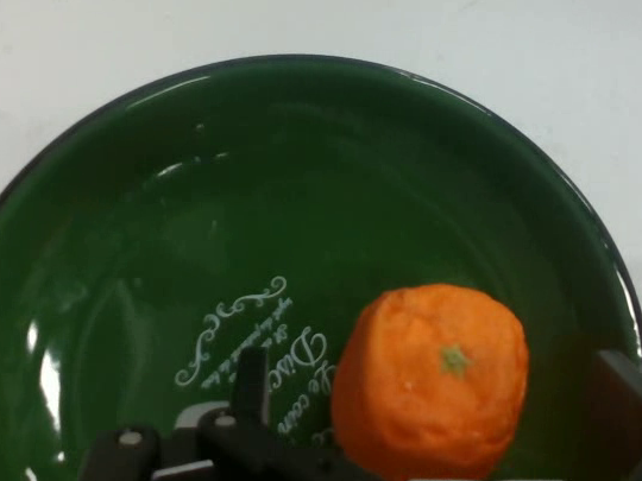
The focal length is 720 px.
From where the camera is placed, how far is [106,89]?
0.300m

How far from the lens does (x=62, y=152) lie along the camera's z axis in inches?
9.75

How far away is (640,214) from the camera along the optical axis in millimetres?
276

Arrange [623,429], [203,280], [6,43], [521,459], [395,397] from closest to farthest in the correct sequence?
[623,429], [395,397], [521,459], [203,280], [6,43]

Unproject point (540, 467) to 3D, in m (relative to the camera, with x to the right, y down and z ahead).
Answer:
(0.069, 0.072, 0.231)

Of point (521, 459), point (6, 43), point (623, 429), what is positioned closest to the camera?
point (623, 429)

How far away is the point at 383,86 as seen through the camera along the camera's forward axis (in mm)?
267

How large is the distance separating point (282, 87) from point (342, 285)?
0.078 meters

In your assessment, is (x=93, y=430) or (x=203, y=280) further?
(x=203, y=280)

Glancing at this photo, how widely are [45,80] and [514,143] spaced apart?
0.192 m

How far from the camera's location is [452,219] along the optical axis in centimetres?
26.7

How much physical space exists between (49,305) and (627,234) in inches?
8.29

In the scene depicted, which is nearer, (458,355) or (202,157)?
(458,355)

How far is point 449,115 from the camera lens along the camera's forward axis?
263 millimetres

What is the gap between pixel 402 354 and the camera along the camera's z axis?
0.199 metres

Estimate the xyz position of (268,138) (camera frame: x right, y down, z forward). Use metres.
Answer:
(-0.020, -0.040, 0.277)

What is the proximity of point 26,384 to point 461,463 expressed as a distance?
141 millimetres

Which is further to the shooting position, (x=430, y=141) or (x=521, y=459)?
(x=430, y=141)

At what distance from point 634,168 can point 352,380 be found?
0.153m

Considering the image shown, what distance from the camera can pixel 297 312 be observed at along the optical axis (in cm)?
25.6

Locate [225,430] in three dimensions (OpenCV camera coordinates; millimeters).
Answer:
(-17, 33, 125)

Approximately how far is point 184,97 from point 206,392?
0.350 ft

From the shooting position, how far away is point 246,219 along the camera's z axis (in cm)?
27.1
